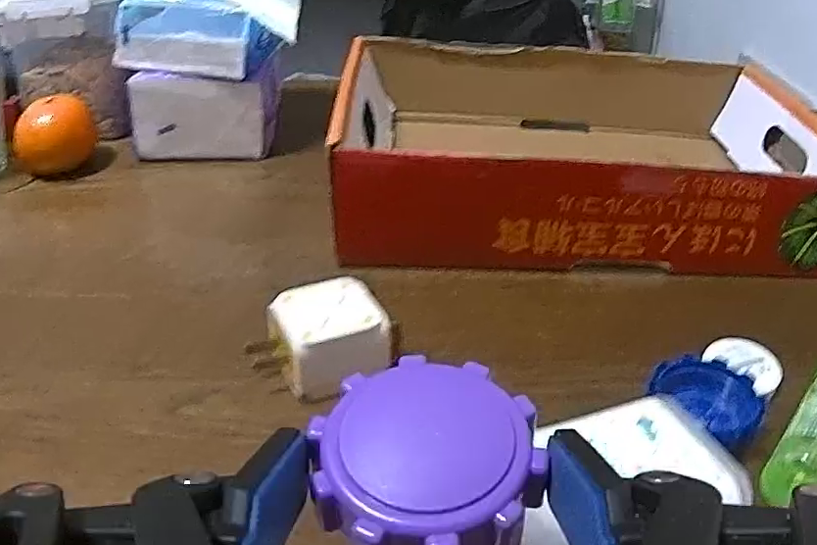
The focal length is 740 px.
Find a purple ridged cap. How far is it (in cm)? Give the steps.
Position in the image: (424, 473)
Endpoints: (314, 445), (533, 492)
Apparent span = √((533 - 314)² + (492 - 445)²) = 224 px
Real span ≈ 4.5 cm
Distance from the camera = focal length × real span / apparent span = 740 × 4.5 / 224 = 14.9 cm
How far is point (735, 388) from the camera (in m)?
0.299
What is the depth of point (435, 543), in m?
0.130
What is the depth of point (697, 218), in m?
0.389
